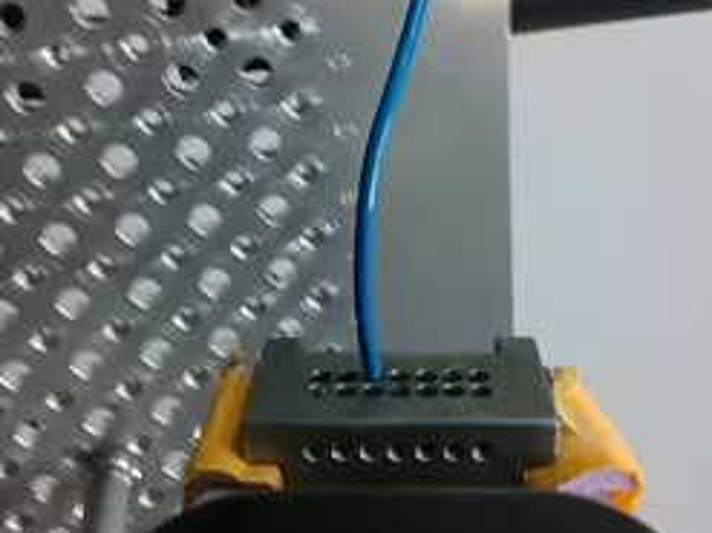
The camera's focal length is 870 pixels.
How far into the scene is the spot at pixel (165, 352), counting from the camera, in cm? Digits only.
26.3
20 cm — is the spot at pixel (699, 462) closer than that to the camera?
No
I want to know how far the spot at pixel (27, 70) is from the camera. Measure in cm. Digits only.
22.8
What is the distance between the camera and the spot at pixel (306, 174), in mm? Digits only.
251
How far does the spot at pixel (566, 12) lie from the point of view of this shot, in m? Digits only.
0.274
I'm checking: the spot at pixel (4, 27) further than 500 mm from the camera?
No
